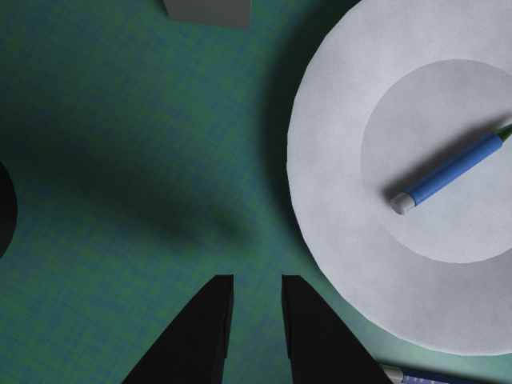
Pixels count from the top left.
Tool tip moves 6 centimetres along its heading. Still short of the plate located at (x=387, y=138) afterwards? Nope.
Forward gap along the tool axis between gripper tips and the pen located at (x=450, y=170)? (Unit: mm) 32 millimetres.
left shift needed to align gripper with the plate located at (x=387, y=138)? Nope.
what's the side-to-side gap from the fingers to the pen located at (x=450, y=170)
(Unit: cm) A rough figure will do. 10 centimetres to the right.
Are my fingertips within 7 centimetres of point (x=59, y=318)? Nope.
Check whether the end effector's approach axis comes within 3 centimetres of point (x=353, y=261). Nope.
